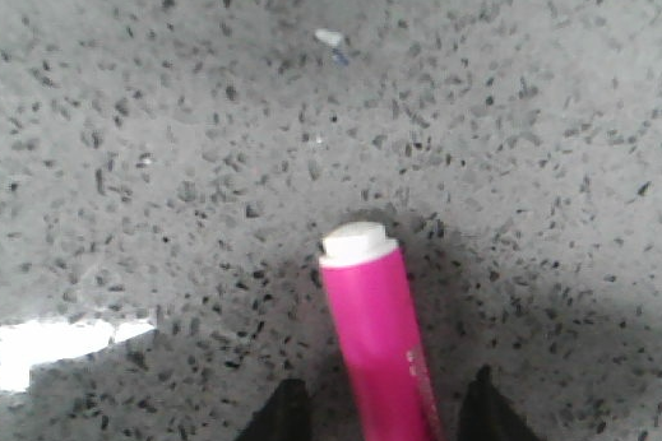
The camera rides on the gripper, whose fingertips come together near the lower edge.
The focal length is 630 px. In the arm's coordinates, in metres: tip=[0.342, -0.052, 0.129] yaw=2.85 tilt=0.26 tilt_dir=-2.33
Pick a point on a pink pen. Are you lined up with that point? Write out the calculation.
Pink pen: pixel (361, 263)
Spot straight below the gripper: (387, 426)
Offset right in the picture ≈ -0.006 m
Offset up in the picture ≈ 0.031 m
Picture right, in the arm's axes = (cos(yaw), sin(yaw)) = (cos(2.85), sin(2.85)) = (-0.958, 0.287)
Picture up, in the arm's axes = (-sin(yaw), cos(yaw)) = (-0.287, -0.958)
Move = offset right × picture right + offset up × picture up = -0.006 × (-0.958, 0.287) + 0.031 × (-0.287, -0.958) = (-0.003, -0.031) m
Target = tip + move = (0.342, -0.052) + (-0.003, -0.031) = (0.339, -0.083) m
Length of the move = √((-0.003)² + (-0.031)²) = 0.031 m
Lined up (within 0.02 m)? 0.031 ≥ 0.02, so no
